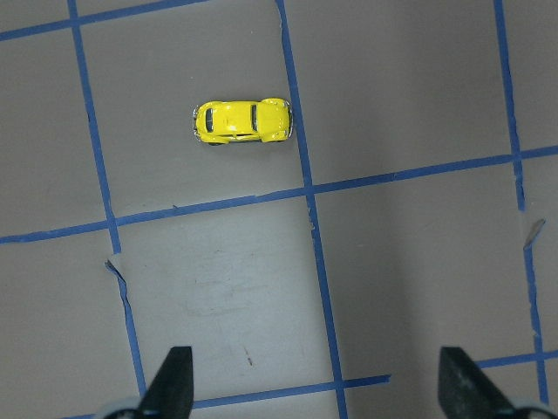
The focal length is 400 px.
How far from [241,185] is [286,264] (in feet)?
0.354

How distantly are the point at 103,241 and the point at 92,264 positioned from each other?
0.103ft

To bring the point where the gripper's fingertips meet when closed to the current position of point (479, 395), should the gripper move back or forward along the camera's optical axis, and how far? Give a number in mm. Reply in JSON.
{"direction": "back", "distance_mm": 46}

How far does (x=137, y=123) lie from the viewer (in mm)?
479

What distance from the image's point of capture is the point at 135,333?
498 mm

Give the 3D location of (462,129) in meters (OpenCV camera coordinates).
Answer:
(0.207, -0.091, 0.464)

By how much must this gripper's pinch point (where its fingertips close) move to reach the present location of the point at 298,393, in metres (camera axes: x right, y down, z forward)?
(0.007, 0.168, 0.334)

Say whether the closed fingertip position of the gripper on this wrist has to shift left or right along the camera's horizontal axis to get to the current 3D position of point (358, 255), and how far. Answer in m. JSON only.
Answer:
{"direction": "right", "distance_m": 0.078}

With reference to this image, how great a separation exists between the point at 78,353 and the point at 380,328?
375 mm

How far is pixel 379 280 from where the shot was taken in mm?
481

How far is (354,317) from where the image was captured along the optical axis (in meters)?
0.485

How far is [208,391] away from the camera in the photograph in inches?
19.66

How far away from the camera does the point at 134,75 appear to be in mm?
475

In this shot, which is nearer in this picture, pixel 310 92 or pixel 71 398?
pixel 310 92

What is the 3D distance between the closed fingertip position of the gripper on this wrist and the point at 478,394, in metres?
0.064

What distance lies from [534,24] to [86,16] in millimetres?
514

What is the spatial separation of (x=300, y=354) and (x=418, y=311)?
5.99 inches

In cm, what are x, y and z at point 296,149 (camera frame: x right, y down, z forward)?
(1.5, -6.9, 47.5)

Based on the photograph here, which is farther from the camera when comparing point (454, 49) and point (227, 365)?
point (227, 365)

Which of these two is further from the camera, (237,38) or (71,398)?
(71,398)

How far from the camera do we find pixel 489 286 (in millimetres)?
476

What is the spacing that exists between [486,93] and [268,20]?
264 mm

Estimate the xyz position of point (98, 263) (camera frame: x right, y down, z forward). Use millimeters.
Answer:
(-226, 66, 493)

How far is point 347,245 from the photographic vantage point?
479 millimetres

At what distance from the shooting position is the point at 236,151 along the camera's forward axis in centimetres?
47.8
